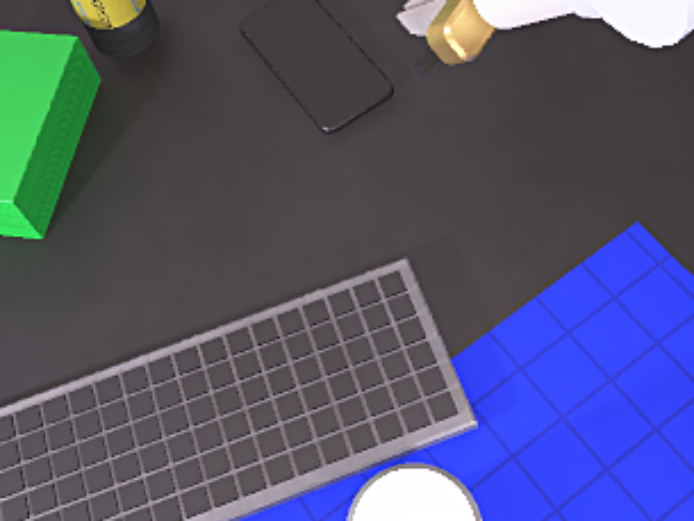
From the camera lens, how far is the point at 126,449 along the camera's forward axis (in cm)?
69.3

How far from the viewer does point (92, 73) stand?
2.748 feet

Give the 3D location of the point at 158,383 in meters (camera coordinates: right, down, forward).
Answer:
(-0.130, 0.084, 0.713)

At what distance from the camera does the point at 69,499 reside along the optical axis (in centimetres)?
68.3

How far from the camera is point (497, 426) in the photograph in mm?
688

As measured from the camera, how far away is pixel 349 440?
681 millimetres

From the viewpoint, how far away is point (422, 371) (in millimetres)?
692

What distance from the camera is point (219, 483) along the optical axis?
0.676 meters

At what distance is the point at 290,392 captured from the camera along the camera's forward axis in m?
0.700

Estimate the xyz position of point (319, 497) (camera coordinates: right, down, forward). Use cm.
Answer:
(-1.8, 15.3, 68.1)

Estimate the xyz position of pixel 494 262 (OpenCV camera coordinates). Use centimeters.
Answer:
(10.7, 0.1, 74.1)

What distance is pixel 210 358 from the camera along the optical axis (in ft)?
2.343
